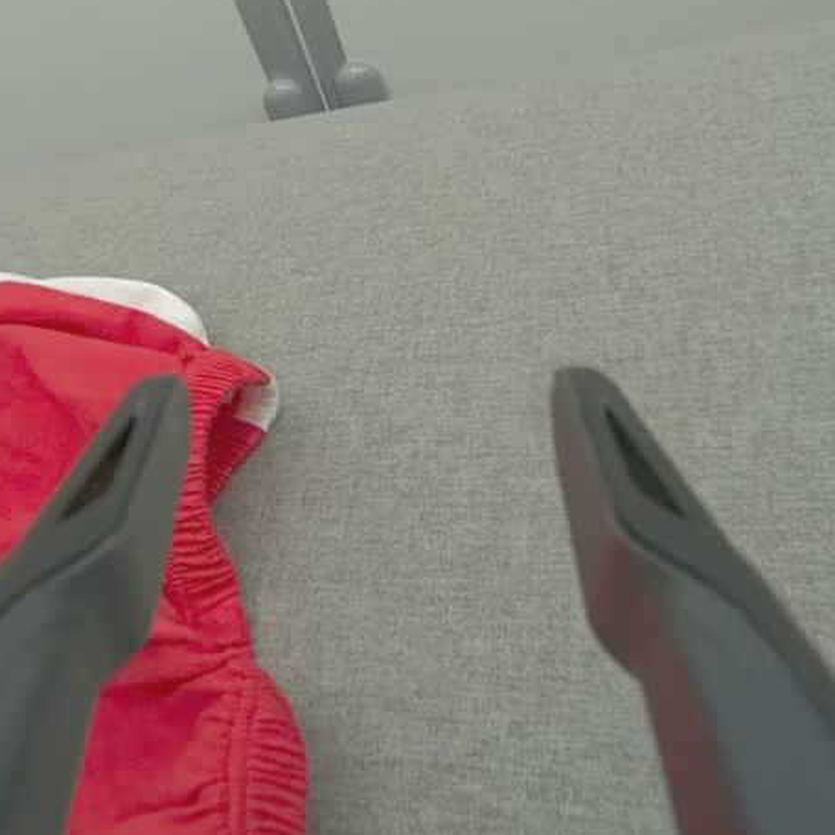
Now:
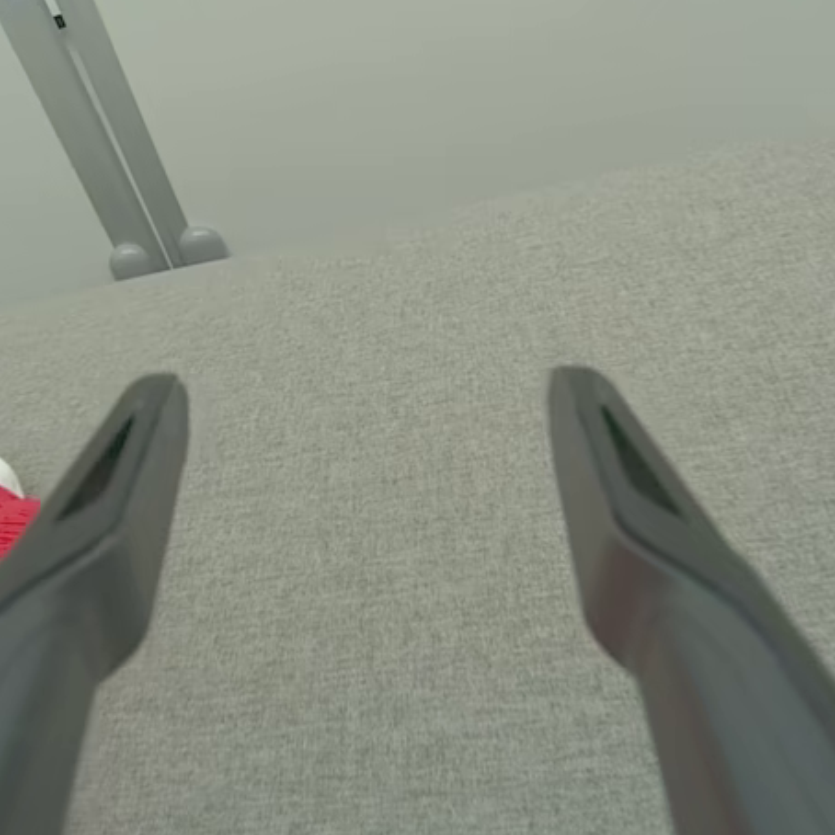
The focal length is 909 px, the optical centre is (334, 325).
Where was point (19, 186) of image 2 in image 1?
[174, 13]
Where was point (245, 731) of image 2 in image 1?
[455, 615]
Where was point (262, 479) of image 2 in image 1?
[463, 345]
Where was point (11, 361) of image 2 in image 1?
[183, 199]
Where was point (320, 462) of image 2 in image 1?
[530, 332]
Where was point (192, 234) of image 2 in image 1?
[349, 71]
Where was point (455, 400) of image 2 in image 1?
[688, 272]
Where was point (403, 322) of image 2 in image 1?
[622, 180]
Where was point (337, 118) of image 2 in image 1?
out of view
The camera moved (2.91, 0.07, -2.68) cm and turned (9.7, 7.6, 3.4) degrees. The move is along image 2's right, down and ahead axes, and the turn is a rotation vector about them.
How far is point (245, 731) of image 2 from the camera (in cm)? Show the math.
In image 1: (455, 615)
Lens distortion: small
With the camera's turn undone = (455, 615) rotated by (-9.7, -7.6, -3.4) degrees = (361, 787)
Disparity in x = 361 - 245 = 116 px
Pixels from centre = 361 - 334 = 27 px
Depth = (focal length * move right - pixels from centre * move ahead) / disparity = (909 * 2.91 - 27 * (-2.68)) / 116 = (2645.19 - (-72.36)) / 116 = 2717.55 / 116 = 23.4 cm
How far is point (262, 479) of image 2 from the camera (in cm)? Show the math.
In image 1: (463, 345)
Lens distortion: small
With the camera's turn undone = (463, 345) rotated by (-9.7, -7.6, -3.4) degrees = (348, 496)
Disparity in x = 348 - 262 = 86 px
Pixels from centre = 348 - 334 = 14 px
Depth = (focal length * move right - pixels from centre * move ahead) / disparity = (909 * 2.91 - 14 * (-2.68)) / 86 = (2645.19 - (-37.52)) / 86 = 2682.71 / 86 = 31.2 cm
